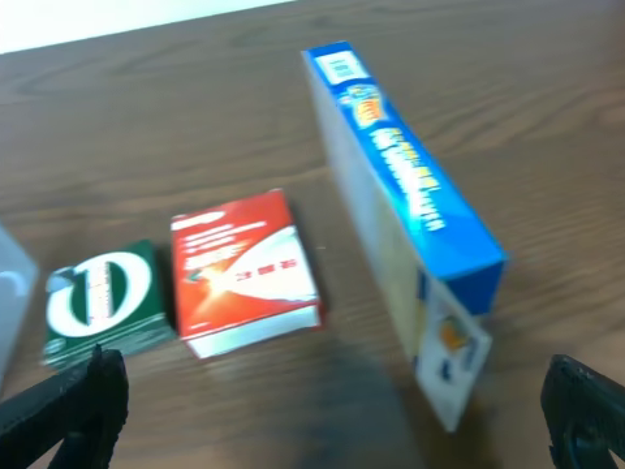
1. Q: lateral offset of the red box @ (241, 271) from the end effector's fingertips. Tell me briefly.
5.1cm left.
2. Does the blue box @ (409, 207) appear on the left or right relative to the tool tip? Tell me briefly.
My answer: right.
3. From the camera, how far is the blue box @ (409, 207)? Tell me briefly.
Somewhere near 15.5cm.
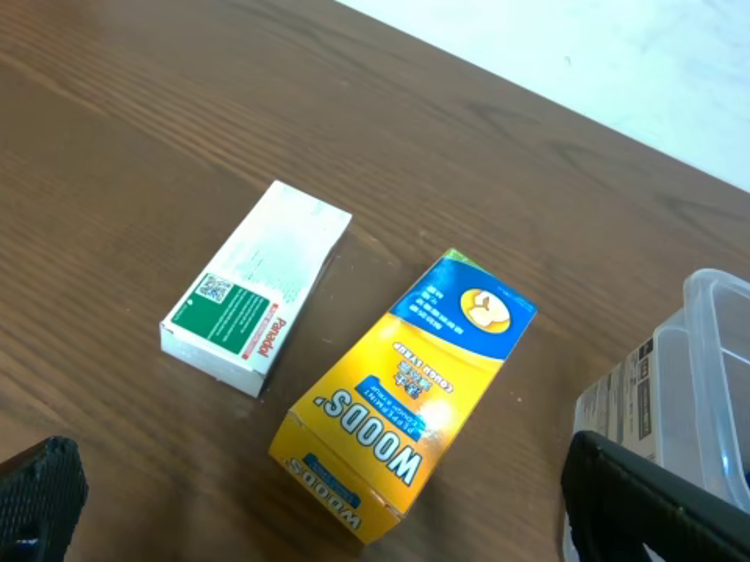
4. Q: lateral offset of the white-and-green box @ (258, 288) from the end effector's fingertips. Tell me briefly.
2.6cm left.
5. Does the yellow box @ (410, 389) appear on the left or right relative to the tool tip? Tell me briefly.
My answer: right.
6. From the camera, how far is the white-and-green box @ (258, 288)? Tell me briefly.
Somewhere near 24.6cm.
